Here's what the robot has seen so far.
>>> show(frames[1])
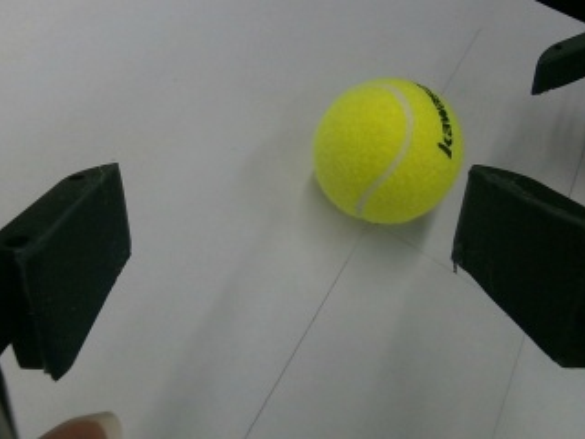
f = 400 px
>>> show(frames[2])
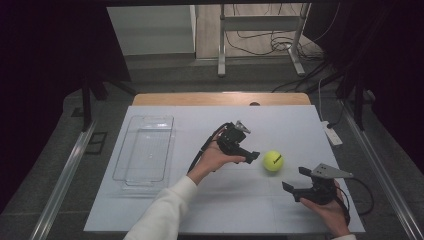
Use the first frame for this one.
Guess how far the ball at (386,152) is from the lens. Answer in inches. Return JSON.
{"answer_in": 6.2}

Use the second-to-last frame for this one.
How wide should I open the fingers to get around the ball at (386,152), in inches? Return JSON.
{"answer_in": 2.5}

